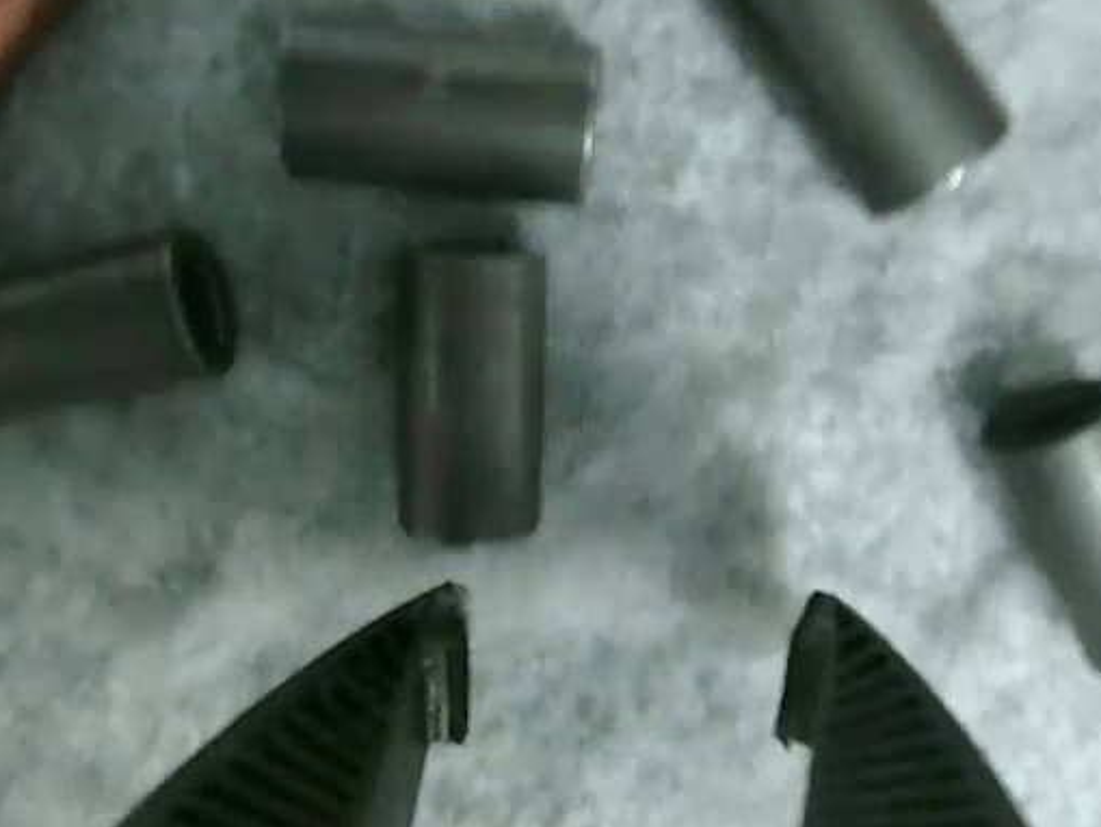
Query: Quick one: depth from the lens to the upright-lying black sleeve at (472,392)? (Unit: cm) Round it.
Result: 12 cm
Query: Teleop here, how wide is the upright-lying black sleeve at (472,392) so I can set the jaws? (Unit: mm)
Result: 18 mm
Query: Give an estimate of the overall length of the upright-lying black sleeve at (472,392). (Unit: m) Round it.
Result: 0.04 m
